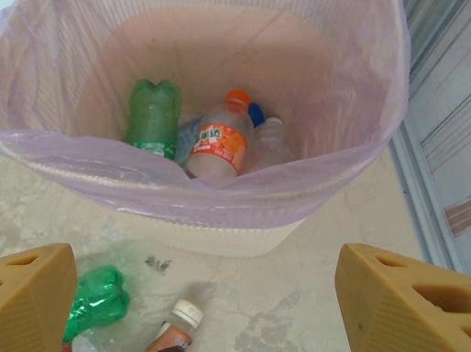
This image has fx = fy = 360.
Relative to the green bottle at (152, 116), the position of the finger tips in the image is lower.
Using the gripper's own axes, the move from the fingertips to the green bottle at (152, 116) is 61 mm to the left, 95 mm down and 297 mm forward.
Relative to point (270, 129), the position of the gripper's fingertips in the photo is lower.
